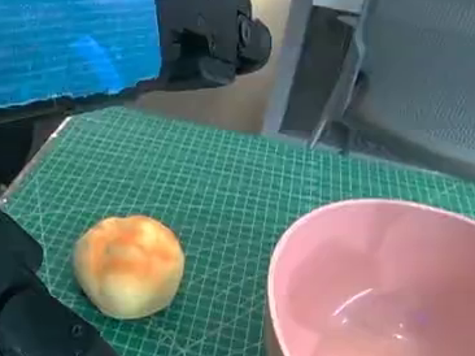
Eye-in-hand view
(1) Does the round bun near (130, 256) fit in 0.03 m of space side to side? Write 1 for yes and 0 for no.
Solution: 0
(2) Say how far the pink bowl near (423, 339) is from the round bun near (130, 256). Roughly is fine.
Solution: 21 cm
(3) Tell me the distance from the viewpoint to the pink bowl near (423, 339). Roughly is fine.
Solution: 35 cm
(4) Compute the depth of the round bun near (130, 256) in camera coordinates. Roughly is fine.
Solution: 34 cm
